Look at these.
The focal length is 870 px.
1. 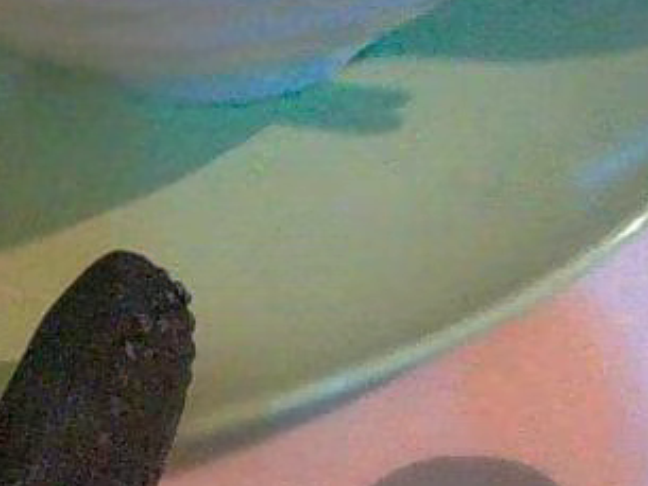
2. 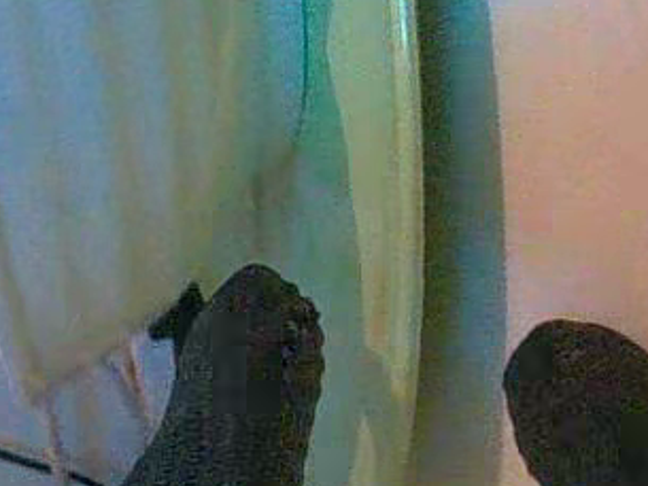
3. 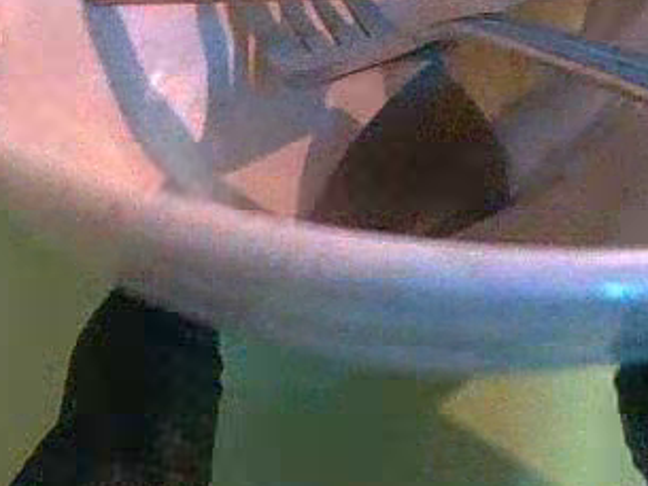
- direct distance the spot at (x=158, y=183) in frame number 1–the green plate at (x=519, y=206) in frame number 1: 6.3 centimetres
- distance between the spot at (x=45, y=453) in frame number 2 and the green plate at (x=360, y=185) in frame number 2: 36.0 centimetres
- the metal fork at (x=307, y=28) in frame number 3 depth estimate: 13.4 centimetres
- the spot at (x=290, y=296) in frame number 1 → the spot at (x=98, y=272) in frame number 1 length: 4.8 centimetres
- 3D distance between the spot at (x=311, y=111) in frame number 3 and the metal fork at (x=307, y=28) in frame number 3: 1.2 centimetres
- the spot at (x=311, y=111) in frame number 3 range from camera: 13.7 centimetres
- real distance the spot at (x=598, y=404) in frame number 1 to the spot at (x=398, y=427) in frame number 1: 3.1 centimetres
